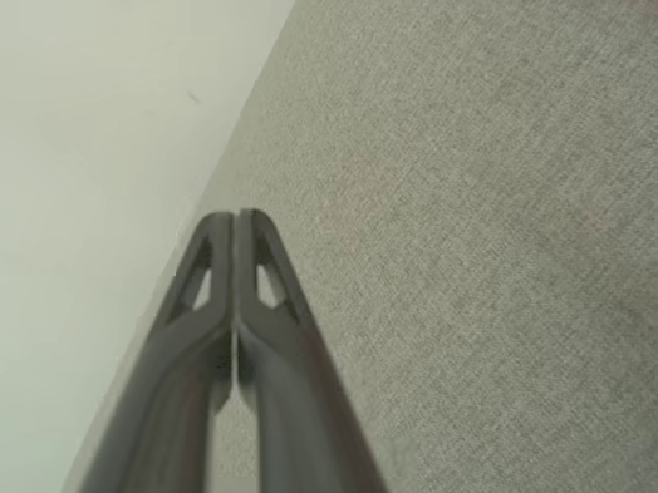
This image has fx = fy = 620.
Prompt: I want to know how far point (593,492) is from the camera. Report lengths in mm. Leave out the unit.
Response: 168

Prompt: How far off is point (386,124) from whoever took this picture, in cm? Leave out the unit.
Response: 27.8

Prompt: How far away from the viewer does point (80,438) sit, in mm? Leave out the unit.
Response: 881

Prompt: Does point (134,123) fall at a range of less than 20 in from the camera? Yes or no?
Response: No.

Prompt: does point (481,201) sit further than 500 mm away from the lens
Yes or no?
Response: No.

